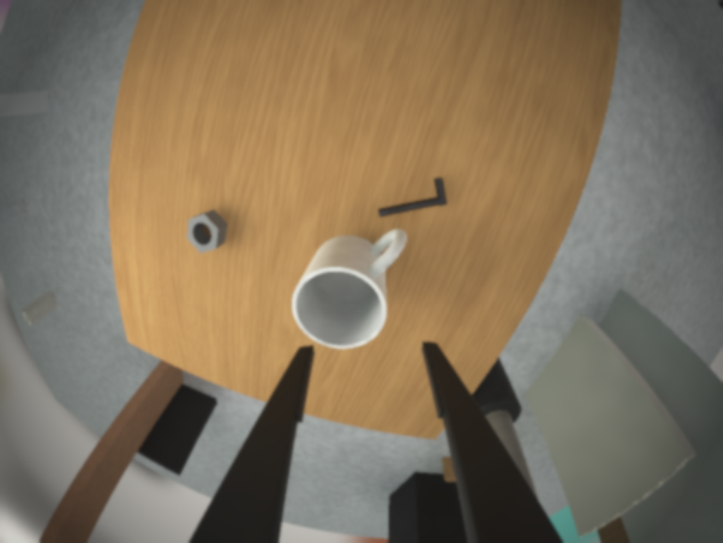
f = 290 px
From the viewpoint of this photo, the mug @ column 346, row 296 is 299 millimetres away.
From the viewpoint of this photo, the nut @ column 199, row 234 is 275 millimetres away.
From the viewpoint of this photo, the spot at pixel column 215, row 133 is 239 millimetres away.
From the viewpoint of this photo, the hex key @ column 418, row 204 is 252 millimetres away.
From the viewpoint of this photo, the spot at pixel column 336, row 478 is 2003 millimetres away.
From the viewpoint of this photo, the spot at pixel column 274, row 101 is 225 millimetres away.
